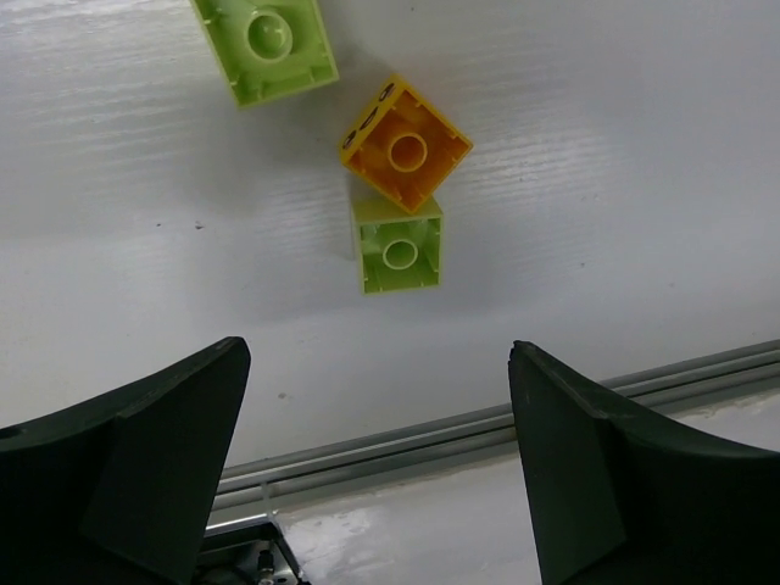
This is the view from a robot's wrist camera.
1. Someone faces the lens and wants the green lego located at (x=272, y=48). Starting from the orange-yellow lego located at (x=402, y=145), which way should they reach, their left or right?
Right
2. If columns are counted from the image's right edge, is the orange-yellow lego located at (x=402, y=145)'s column number minus the green lego located at (x=272, y=48)'s negative or positive?
Negative
